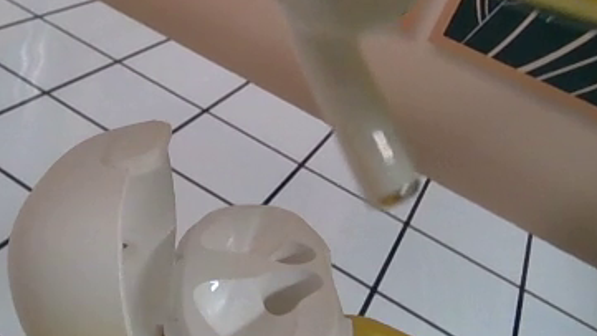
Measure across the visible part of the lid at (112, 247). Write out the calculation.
Actual size ≈ 2.0 cm
Endpoints: (10, 247), (174, 247)
Apparent size = 174 - 10 = 164 px
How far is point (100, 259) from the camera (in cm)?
6.4
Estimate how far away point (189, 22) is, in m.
0.75
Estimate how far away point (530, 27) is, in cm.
59.6
